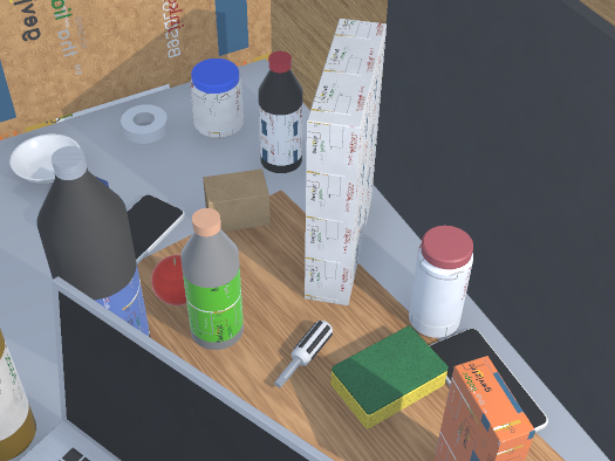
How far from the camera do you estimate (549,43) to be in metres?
1.22

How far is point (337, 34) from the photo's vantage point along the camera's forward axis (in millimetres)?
1032

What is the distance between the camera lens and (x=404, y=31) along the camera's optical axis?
154.1cm

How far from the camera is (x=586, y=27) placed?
3.756ft

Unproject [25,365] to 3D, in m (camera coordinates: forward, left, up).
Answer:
(1.055, 0.330, -0.158)

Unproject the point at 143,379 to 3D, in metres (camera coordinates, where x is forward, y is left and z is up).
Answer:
(0.846, 0.153, -0.139)

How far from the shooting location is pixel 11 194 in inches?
49.38

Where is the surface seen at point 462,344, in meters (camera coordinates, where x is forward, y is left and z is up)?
(1.073, -0.182, -0.134)

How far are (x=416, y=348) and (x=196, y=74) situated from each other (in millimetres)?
519

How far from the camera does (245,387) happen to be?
1037 mm

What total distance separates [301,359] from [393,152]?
0.77m

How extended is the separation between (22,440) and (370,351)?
1.285 feet

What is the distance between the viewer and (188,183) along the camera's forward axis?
1.27 metres

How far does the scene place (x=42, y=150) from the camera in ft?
4.28

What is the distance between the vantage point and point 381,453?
3.216ft
